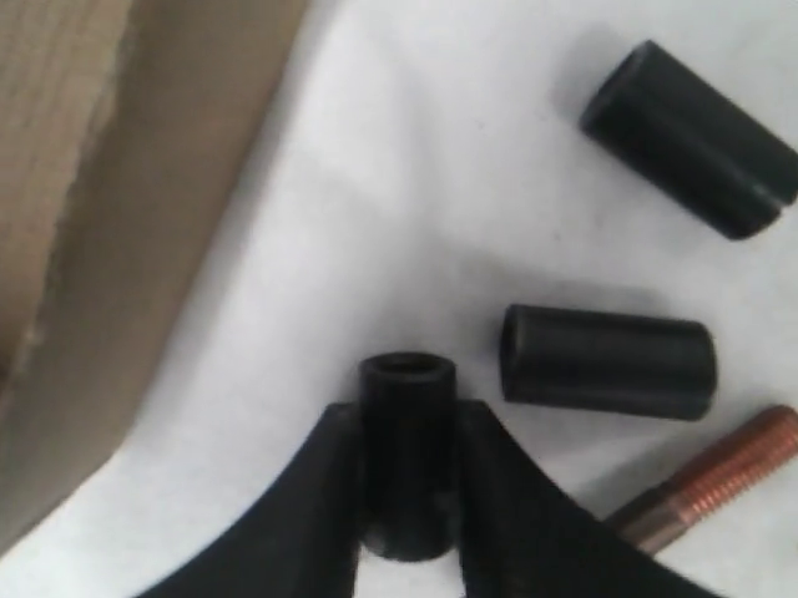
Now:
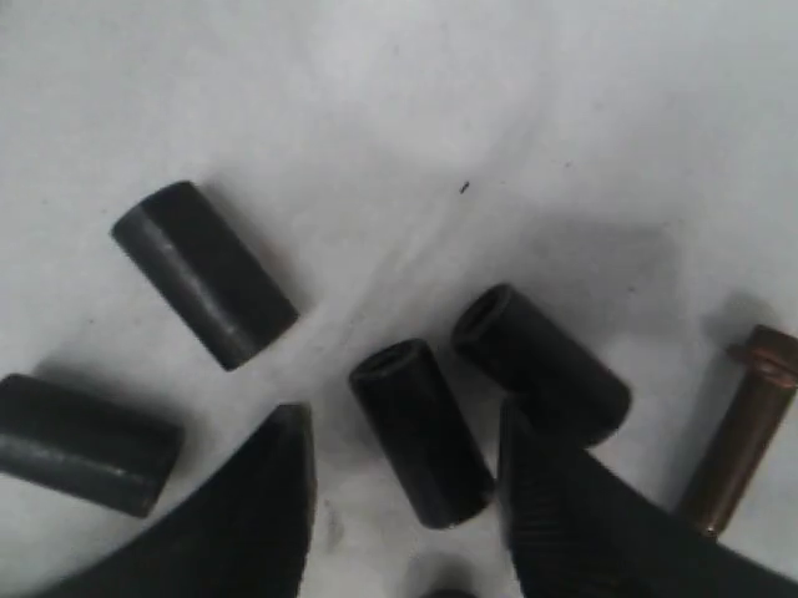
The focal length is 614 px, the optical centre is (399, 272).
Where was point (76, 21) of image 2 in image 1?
out of view
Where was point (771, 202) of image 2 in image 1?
out of view
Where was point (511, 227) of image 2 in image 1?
out of view
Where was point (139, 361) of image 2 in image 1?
[617, 265]
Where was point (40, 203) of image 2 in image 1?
[478, 126]
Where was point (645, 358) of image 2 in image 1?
out of view
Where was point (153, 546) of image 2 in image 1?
on the gripper
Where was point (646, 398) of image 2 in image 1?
out of view
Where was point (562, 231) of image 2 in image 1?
out of view
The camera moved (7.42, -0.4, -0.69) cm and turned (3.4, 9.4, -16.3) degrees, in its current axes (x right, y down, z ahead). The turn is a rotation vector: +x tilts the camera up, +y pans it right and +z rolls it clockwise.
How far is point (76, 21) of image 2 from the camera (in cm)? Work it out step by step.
Match in image 1: out of view, so can't triangulate
Estimated depth ≈ 12.4 cm
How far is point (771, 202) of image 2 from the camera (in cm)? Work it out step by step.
Match in image 1: out of view, so can't triangulate
Estimated depth ≈ 14.7 cm
